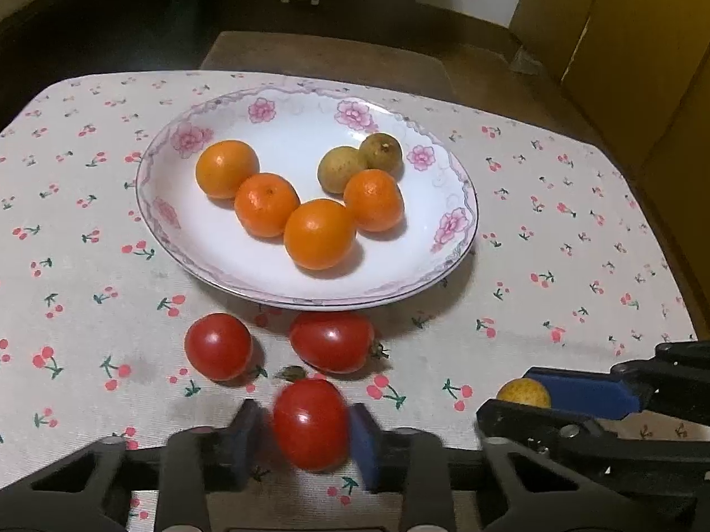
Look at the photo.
the red tomato at pixel (x=217, y=340) depth value ... 166mm
required jaw opening for the red tomato at pixel (x=217, y=340) ... 27mm
the white floral plate z-depth ... 265mm
